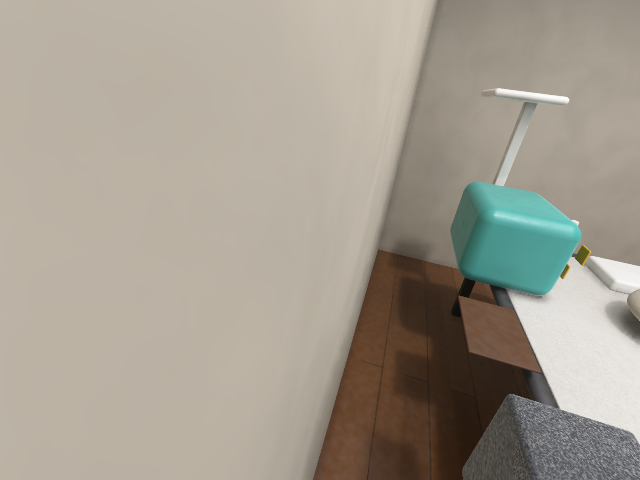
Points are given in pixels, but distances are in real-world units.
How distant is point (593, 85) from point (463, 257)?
200.3 centimetres

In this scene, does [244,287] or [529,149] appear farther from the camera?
[529,149]

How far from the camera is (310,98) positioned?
0.152 m

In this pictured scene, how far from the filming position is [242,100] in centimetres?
9.4

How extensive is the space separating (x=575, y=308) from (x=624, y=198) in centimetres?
182.9

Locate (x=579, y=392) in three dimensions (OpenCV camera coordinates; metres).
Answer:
(0.874, 0.514, 1.030)

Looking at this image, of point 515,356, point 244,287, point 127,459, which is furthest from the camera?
point 515,356

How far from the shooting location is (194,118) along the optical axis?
7.6 centimetres

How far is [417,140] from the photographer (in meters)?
2.844

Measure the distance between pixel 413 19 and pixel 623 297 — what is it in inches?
75.85

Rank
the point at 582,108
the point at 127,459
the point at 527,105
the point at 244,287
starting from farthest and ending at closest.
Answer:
the point at 582,108 > the point at 527,105 > the point at 244,287 > the point at 127,459

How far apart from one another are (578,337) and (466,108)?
2051 millimetres

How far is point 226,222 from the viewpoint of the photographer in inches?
4.04

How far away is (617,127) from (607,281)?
4.856ft

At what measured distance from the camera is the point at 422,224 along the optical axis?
3147 mm

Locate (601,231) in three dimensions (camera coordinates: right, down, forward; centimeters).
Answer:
(249.6, -7.5, 271.2)

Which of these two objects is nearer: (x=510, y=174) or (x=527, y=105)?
(x=527, y=105)

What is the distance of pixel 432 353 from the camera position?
6.899 feet

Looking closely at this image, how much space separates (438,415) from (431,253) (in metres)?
1.836

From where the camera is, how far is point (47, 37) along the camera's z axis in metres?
0.043

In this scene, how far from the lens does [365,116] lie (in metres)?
0.330

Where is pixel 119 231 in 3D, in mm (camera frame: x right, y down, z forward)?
(-41, -2, 62)

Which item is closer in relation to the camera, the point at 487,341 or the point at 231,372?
the point at 231,372
